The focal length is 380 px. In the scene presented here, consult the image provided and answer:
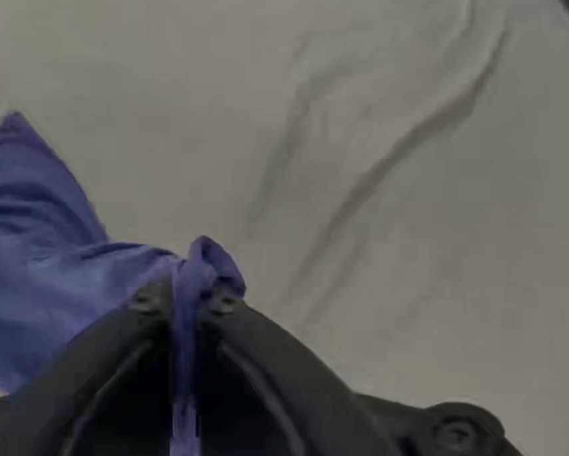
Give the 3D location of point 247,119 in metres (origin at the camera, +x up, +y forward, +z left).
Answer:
(0.126, 0.429, 0.042)

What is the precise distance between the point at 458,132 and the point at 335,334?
30.5 cm

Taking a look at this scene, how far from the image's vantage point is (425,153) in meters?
0.449

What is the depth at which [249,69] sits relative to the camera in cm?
46.2

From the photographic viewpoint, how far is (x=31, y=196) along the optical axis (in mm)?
332

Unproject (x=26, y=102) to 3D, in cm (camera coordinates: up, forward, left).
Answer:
(14.8, 38.5, 32.8)

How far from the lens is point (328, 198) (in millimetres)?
403

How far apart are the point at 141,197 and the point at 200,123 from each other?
11.5 centimetres

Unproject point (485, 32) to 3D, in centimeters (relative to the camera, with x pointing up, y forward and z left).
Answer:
(31.9, 59.4, -39.9)

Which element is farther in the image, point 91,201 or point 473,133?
point 473,133

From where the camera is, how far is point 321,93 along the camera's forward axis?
0.462 meters

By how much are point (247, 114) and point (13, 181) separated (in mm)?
281

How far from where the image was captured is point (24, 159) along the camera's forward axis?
0.349 metres

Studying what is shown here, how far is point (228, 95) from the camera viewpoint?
0.440 metres

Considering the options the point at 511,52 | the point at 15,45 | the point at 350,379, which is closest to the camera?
the point at 350,379

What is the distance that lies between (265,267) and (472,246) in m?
0.233

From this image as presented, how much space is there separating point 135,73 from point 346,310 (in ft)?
1.245

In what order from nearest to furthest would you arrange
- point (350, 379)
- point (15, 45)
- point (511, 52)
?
point (350, 379) → point (15, 45) → point (511, 52)

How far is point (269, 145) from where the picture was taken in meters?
0.418

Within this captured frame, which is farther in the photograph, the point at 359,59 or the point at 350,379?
the point at 359,59

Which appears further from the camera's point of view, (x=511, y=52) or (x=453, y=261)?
(x=511, y=52)

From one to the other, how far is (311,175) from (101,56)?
0.329 m

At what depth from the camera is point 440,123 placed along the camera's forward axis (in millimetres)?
473
